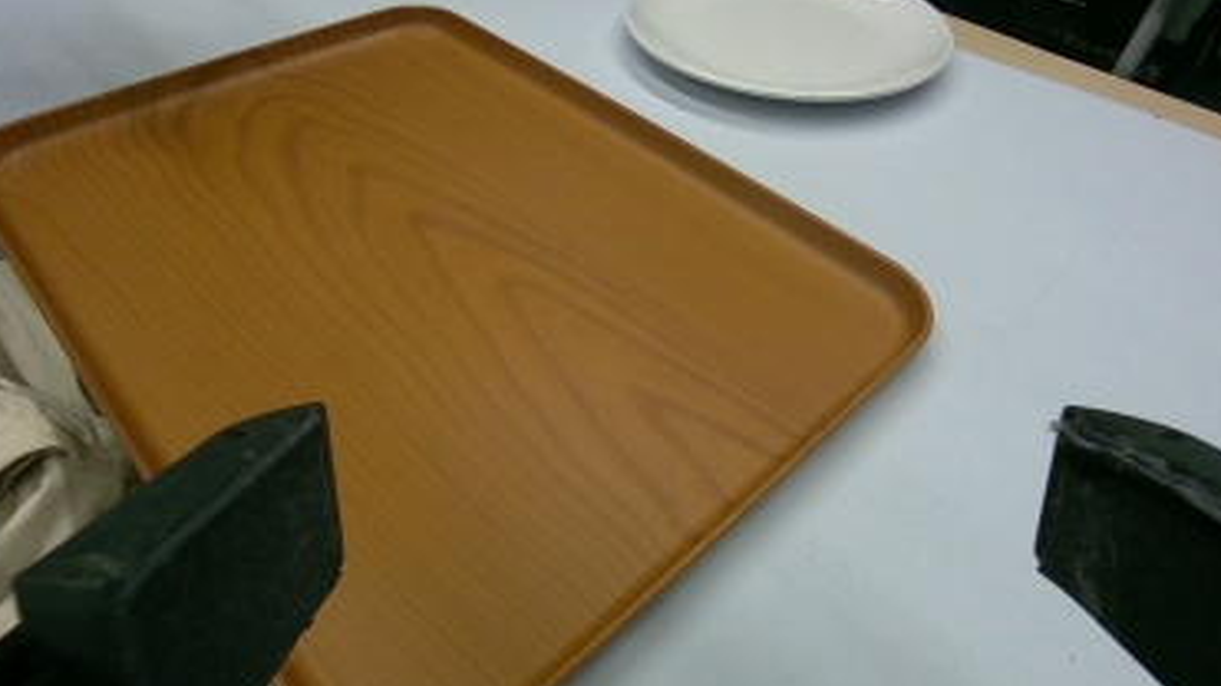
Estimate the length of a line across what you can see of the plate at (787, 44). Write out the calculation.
Actual size: about 18.9 cm
Edge pixels: (641, 44), (952, 44)
Size in pixels = 952 - 641 = 311 px
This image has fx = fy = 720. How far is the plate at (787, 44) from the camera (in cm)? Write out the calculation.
Depth = focal length * actual size / size in pixels = 720 * 18.9 / 311 = 43.8 cm
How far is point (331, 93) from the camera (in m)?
0.391
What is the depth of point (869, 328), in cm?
28.8
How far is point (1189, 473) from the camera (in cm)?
7.1
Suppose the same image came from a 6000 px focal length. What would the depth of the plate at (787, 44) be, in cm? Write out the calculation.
Depth = focal length * actual size / size in pixels = 6000 * 18.9 / 311 = 364.6 cm
